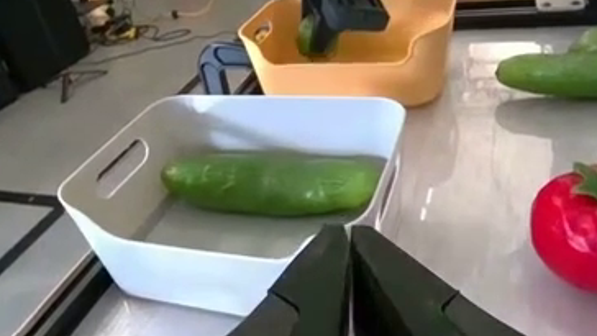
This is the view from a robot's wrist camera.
Q1. depth from camera for the spot at (555,84)
Answer in inches. No need to be exact. Tell me briefly.
A1. Along the camera's viewing axis, the spot at (555,84) is 18 inches out.

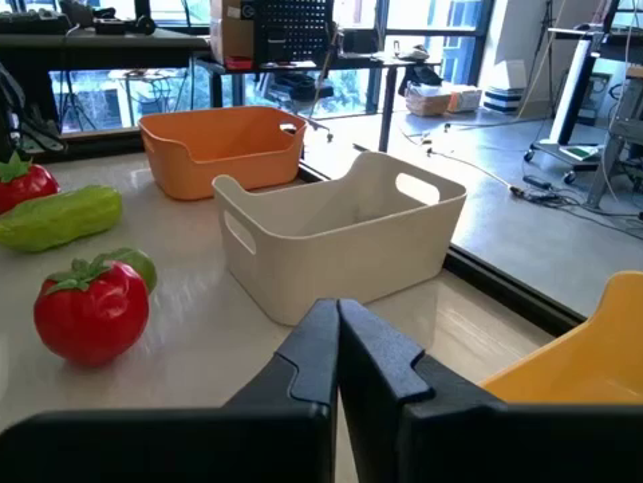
Q2. depth from camera for the spot at (497,160)
Answer in inches. No need to be exact. Tell me briefly.
A2. Along the camera's viewing axis, the spot at (497,160) is 146 inches out.

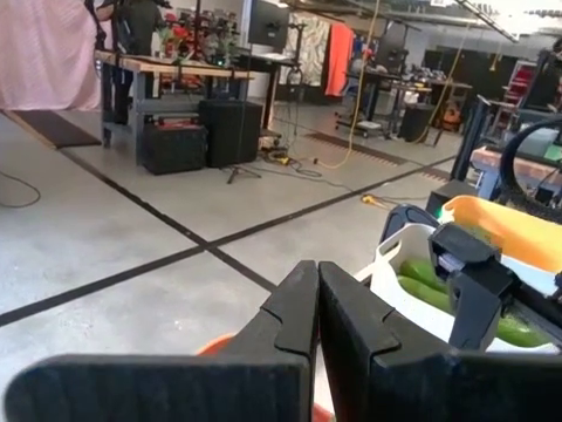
Q3. depth from camera for the spot at (213,172)
Answer in inches. No need to be exact. Tell me briefly.
A3. Along the camera's viewing axis, the spot at (213,172) is 138 inches out.

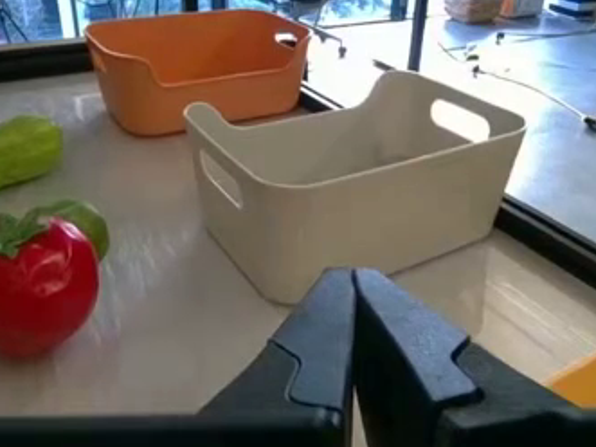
Q4. depth from camera for the spot at (501,89)
Answer in inches. No need to be exact. Tell me briefly.
A4. Along the camera's viewing axis, the spot at (501,89) is 134 inches out.

